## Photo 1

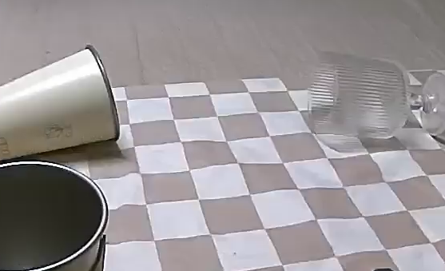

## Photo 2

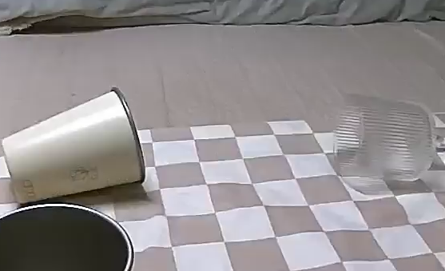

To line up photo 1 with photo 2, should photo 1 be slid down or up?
Down.

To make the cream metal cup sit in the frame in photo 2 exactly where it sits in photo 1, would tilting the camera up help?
No.

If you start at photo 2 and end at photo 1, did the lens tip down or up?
Down.

